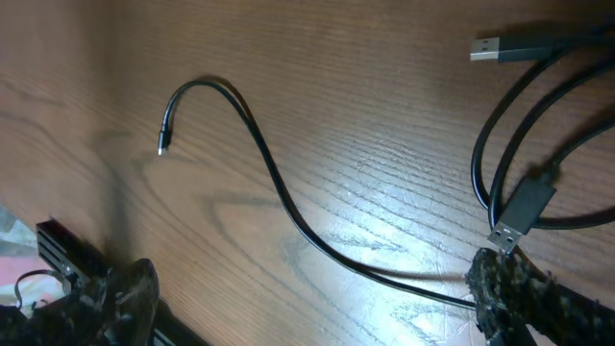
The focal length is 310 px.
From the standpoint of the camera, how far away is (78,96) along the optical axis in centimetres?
38.5

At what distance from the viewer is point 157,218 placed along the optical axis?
0.34m

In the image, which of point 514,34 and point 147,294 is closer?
point 147,294

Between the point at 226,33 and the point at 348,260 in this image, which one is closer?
the point at 348,260

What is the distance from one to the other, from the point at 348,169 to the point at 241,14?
0.470 feet

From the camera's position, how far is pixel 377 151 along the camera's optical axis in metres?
0.20

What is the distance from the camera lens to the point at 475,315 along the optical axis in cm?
18.8

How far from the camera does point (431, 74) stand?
17.7 cm

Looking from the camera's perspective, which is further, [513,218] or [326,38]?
[326,38]

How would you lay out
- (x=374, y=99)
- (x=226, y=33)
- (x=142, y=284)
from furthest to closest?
(x=226, y=33)
(x=374, y=99)
(x=142, y=284)

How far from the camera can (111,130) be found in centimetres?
35.8

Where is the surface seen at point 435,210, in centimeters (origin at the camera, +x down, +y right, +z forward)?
(2.3, 8.0, 18.9)

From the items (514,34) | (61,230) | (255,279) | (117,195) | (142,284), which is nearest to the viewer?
(142,284)

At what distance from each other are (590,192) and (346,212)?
132 mm

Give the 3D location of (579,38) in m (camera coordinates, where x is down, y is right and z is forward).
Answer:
(-0.059, 0.124, 0.139)

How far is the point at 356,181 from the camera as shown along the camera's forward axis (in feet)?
0.70

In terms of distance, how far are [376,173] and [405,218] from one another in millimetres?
34

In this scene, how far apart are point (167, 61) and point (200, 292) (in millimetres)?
233

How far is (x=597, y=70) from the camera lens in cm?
14.0

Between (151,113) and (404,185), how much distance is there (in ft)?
0.84

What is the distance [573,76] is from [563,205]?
6.3 cm

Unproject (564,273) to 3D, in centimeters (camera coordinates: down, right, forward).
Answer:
(5.3, 13.6, 16.1)

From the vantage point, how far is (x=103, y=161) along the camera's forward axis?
0.38 metres
